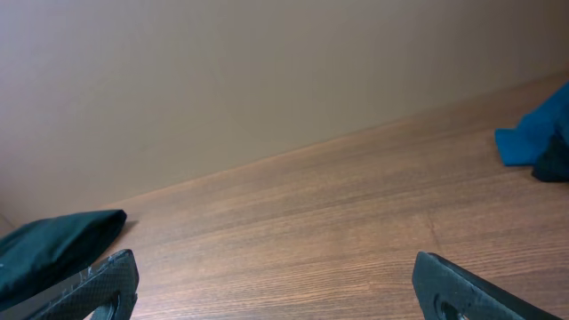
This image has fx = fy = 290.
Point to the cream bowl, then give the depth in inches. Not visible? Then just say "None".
None
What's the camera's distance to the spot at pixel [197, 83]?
It's 23.2 inches away.
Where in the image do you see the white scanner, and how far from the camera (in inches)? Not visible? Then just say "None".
None
